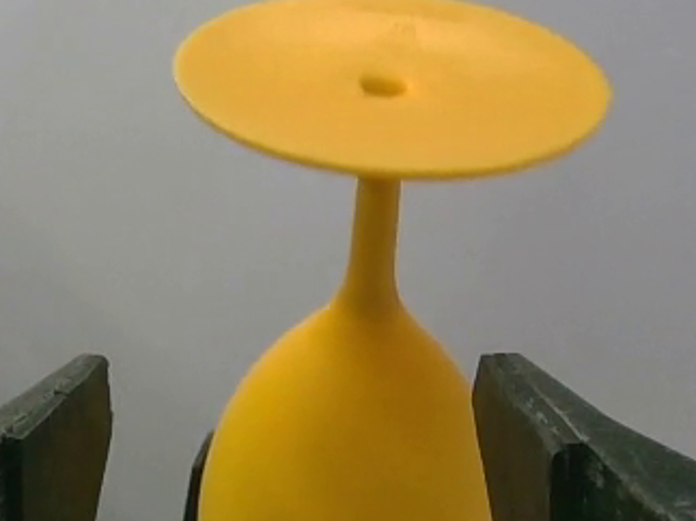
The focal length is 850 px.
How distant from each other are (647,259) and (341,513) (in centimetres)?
45.7

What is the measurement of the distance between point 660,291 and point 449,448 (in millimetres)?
446

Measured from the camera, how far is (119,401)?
2.272ft

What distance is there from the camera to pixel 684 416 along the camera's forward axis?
0.604 m

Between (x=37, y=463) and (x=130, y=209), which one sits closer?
(x=37, y=463)

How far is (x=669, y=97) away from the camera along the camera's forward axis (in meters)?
0.554

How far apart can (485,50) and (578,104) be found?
2.4 cm

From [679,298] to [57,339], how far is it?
1.583ft

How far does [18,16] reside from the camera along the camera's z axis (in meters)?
0.630

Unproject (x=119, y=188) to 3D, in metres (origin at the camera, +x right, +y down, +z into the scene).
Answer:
(-0.175, -0.055, 0.647)

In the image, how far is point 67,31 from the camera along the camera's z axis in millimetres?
624

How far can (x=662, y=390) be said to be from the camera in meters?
0.604

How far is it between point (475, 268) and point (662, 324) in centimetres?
13.5

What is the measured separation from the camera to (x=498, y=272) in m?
0.609

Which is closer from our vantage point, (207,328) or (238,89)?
(238,89)

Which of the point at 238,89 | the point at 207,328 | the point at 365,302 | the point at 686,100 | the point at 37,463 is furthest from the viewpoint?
the point at 207,328

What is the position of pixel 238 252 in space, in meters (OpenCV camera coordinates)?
(-0.083, -0.006, 0.636)

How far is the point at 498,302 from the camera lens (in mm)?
615

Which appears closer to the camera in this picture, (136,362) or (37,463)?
(37,463)

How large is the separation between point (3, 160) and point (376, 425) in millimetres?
574

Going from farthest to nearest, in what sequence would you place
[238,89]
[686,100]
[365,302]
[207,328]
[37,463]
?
[207,328], [686,100], [365,302], [238,89], [37,463]

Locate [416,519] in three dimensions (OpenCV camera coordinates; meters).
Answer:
(0.015, 0.056, 0.183)

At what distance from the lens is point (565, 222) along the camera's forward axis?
0.589 metres
